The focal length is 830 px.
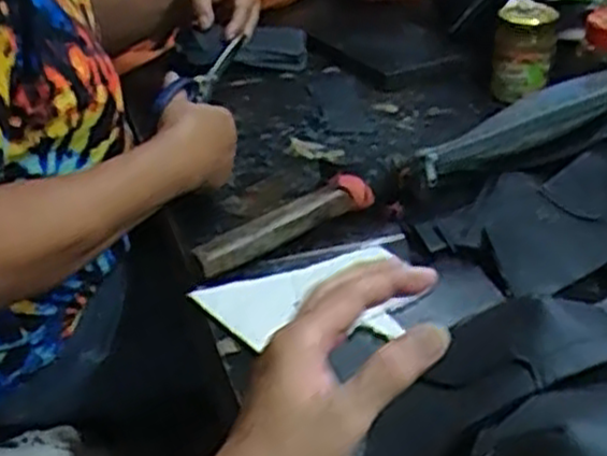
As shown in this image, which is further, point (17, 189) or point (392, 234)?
point (392, 234)

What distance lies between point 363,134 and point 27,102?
343 mm

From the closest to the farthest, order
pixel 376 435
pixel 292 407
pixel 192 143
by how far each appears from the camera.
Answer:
pixel 292 407 → pixel 376 435 → pixel 192 143

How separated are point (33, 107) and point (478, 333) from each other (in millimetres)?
393

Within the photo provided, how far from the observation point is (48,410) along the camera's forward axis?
801 mm

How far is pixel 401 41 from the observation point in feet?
3.418

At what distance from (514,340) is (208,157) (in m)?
0.316

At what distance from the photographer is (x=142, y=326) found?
76.4cm

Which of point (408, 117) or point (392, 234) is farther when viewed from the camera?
point (408, 117)

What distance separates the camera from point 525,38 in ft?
2.690

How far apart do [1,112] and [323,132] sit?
0.337 meters

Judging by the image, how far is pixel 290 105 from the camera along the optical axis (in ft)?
2.896

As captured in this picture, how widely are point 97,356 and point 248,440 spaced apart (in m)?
0.432

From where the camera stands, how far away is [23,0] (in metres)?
0.600

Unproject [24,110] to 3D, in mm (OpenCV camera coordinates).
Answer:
(-220, -93, 647)

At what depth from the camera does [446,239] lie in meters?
0.670

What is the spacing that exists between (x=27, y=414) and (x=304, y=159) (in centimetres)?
36.9

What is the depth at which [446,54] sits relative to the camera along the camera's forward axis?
3.104 feet

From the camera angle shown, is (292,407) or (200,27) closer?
(292,407)

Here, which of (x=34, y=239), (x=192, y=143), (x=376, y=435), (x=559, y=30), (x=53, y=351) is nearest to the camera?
(x=376, y=435)

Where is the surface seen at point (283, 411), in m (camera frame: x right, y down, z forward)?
(-0.009, 0.082, 0.372)

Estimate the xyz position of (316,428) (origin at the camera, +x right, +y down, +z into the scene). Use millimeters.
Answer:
(6, 87, 362)

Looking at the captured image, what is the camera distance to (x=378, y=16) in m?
1.118
